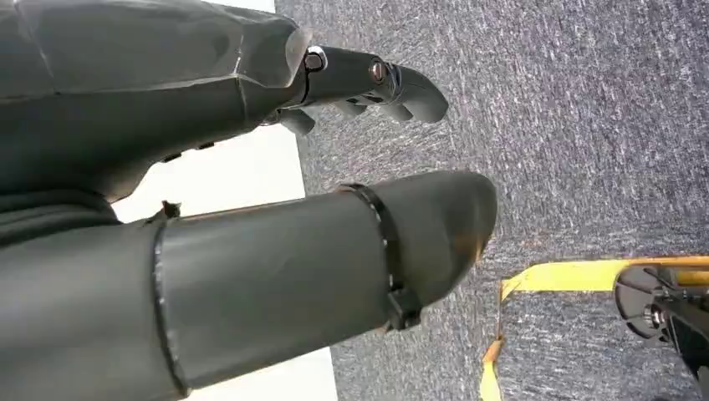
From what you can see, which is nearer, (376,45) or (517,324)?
(517,324)

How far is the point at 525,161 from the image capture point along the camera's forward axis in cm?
54.1

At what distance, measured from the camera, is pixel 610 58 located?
444 millimetres

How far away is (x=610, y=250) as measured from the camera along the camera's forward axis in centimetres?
46.8

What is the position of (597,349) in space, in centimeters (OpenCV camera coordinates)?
(32.7, 20.4, 48.8)

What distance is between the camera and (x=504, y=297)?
1.916 feet

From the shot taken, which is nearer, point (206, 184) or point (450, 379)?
point (450, 379)

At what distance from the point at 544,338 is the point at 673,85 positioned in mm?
377

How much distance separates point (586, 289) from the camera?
0.492 metres

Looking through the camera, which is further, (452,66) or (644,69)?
(452,66)

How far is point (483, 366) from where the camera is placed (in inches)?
24.49

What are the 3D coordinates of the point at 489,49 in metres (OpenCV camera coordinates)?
(0.204, -0.242, 0.564)

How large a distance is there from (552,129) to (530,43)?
130mm

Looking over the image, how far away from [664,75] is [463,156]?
0.282 m

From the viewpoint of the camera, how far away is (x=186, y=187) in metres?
0.876

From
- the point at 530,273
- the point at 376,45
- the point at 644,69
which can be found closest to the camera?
the point at 644,69

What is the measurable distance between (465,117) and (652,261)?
0.334 m

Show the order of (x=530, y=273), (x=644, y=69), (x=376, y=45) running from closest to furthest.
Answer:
(x=644, y=69), (x=530, y=273), (x=376, y=45)

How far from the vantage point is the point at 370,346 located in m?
0.851

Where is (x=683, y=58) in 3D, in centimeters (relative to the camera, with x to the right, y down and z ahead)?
(35.8, -16.0, 39.2)

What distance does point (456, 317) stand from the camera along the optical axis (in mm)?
661

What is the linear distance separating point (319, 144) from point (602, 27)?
661 mm

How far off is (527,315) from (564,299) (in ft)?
0.221
